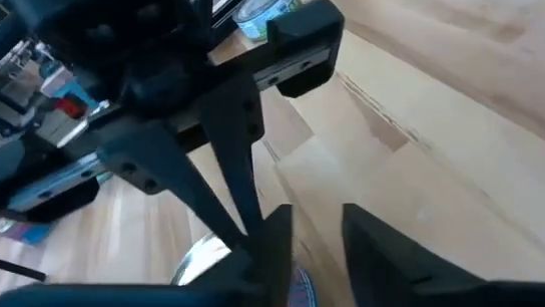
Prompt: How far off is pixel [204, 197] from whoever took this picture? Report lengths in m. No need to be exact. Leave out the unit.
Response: 0.14

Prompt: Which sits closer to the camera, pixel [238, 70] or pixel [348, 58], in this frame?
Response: pixel [238, 70]

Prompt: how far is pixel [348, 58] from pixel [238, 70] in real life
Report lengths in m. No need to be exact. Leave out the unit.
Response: 0.17

